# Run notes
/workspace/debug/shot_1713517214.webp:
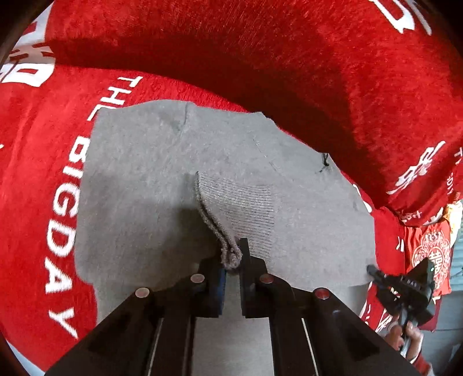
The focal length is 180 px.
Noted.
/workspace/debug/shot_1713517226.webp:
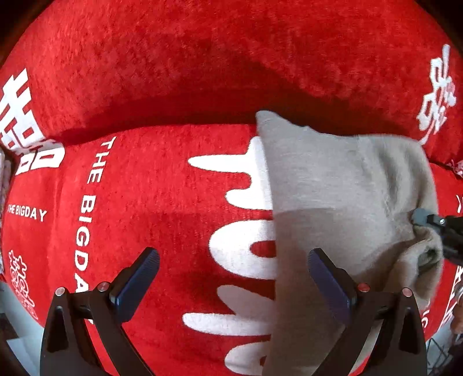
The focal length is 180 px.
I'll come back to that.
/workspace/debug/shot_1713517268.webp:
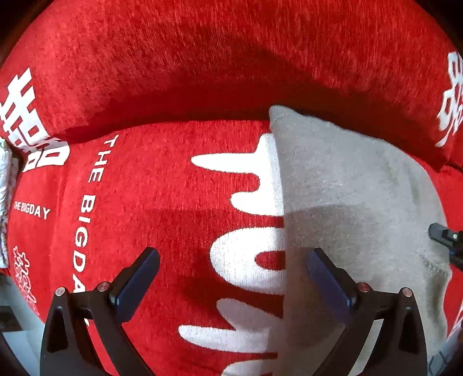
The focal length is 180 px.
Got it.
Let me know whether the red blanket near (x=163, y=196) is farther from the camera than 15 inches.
No
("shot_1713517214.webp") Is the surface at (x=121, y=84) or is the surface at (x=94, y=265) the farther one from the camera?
The surface at (x=121, y=84)
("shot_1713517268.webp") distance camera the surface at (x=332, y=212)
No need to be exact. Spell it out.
Five inches
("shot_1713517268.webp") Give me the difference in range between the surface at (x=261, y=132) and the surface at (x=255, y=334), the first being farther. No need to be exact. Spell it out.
Three inches
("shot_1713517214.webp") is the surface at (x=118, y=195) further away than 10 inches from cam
No
